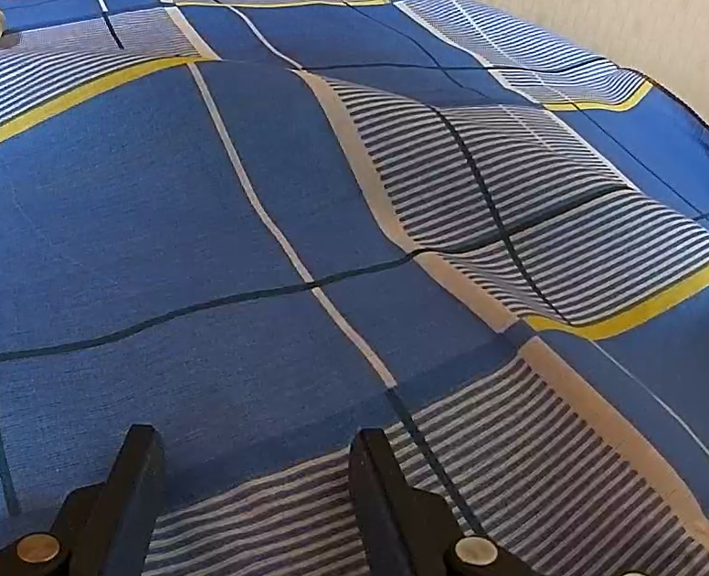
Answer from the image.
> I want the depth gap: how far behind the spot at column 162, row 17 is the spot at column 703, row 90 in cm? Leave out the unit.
5.8
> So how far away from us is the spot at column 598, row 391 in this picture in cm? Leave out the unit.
13.9
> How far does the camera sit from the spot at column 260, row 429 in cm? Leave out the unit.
13.0
